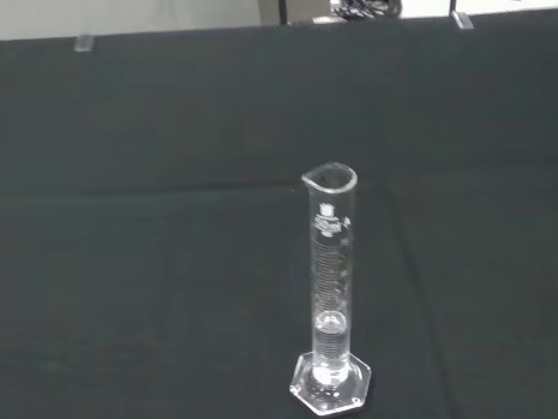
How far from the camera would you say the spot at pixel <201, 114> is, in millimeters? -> Approx. 835 millimeters.
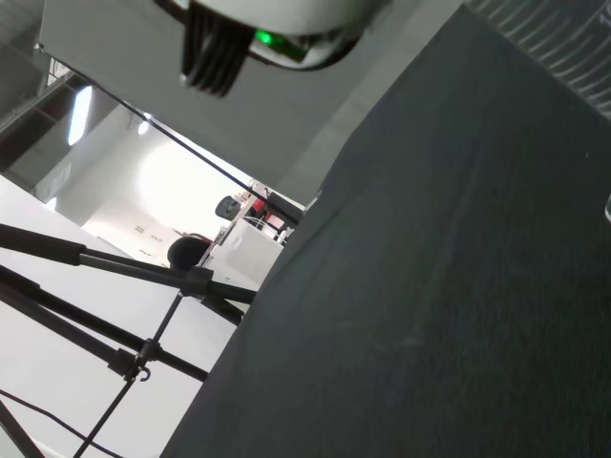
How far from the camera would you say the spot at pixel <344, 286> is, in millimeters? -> Approx. 373 millimeters.
